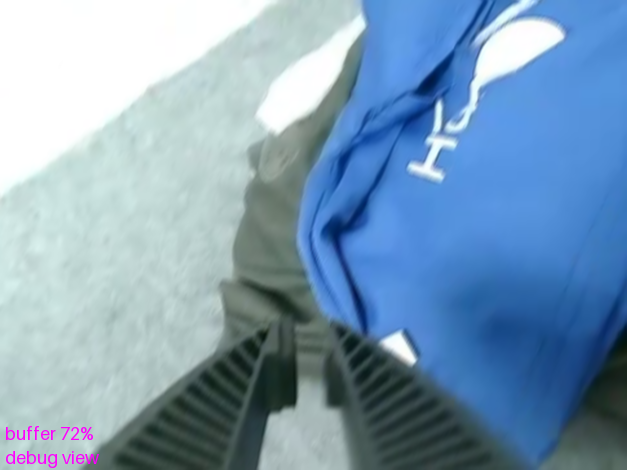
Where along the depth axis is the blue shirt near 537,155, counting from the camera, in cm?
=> Around 23.1 centimeters
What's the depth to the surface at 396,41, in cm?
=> Around 27.8 centimeters
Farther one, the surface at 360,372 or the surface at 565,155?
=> The surface at 565,155
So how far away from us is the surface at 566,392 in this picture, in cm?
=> Around 20.9 centimeters
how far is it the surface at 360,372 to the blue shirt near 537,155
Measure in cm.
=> Around 15.5 centimeters
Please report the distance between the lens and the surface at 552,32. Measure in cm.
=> Around 25.0 centimeters
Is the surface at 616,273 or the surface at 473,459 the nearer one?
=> The surface at 473,459
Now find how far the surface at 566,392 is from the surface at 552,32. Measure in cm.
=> Around 14.8 centimeters
